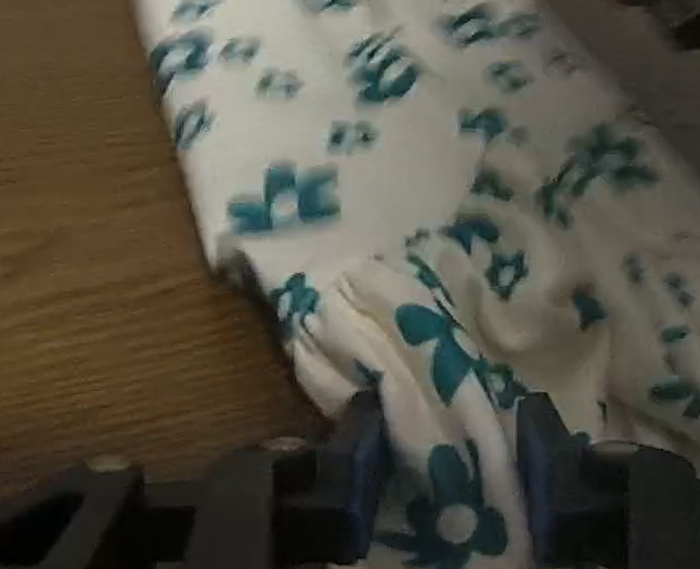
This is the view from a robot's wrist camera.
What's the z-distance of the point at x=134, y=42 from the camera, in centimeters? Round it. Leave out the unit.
26

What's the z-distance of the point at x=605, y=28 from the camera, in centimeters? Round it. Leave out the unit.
34

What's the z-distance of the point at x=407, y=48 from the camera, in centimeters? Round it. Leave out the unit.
25

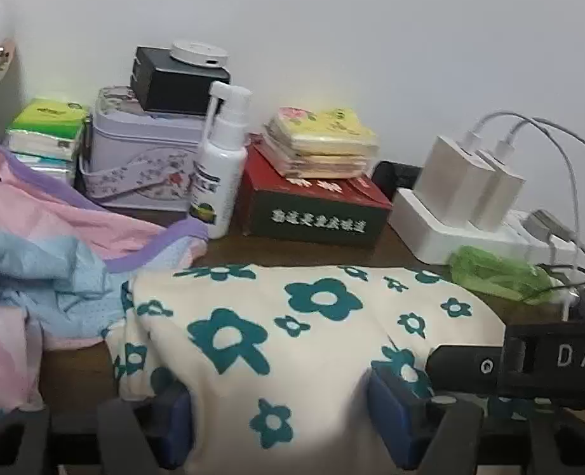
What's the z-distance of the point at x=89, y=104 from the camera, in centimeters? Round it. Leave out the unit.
30

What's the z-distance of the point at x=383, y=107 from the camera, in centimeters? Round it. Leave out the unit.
38

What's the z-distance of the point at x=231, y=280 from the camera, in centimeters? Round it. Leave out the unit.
16

